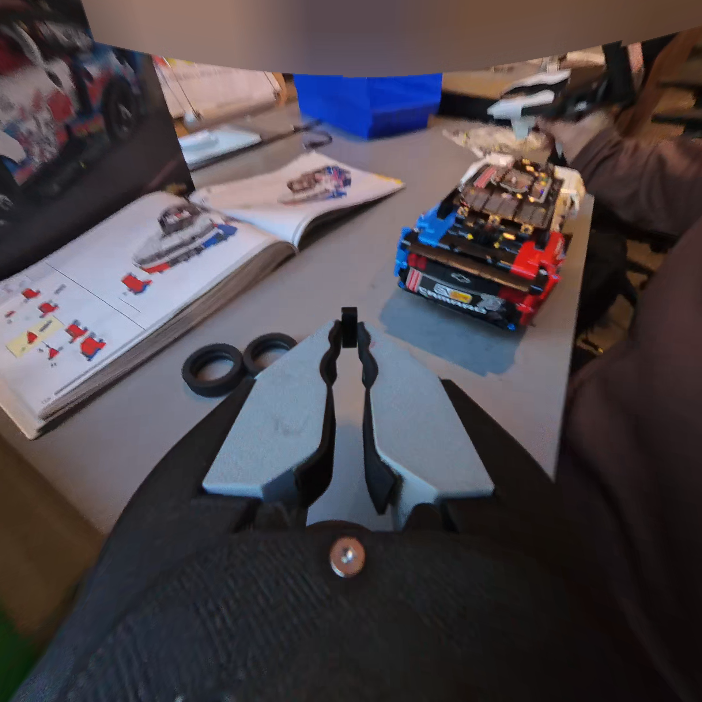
The estimated depth of the spot at (239,479) from the camera is 2.6 in.
The estimated depth of the blue bin at (366,100) from the camera is 22.3 in.
The distance separating the spot at (459,353) and the blue bin at (366,100) is roughly 22.9 in.
Of the spot at (321,289) and the spot at (459,353), the camera is farther from the spot at (321,289).
In terms of distance to the camera, between the spot at (618,384) and the spot at (275,99) the larger belongs to the spot at (275,99).
The camera's distance to the spot at (456,158) comes out to 22.1 in.
In this image, the depth of the spot at (614,207) is roughly 18.4 in.
The estimated distance from the spot at (239,479) to the spot at (614,207) is 25.6 in.
